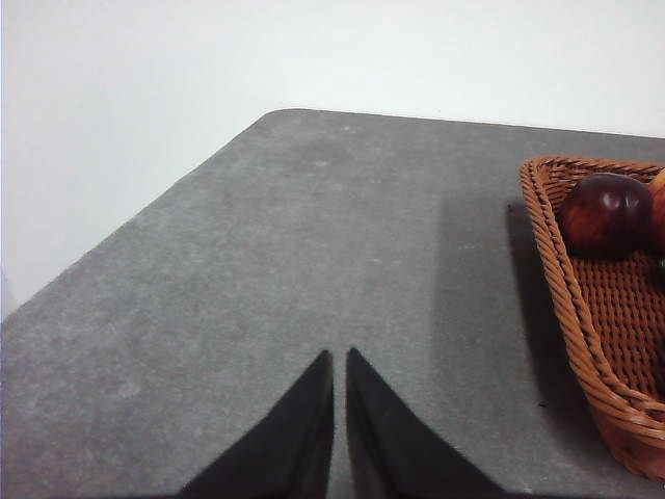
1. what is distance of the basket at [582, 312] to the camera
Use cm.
23
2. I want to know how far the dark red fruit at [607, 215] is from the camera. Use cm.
33
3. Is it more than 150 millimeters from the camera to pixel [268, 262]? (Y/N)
Y
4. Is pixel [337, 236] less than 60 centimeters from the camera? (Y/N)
Y
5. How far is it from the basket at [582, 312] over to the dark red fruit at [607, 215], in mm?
136
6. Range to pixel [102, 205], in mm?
860
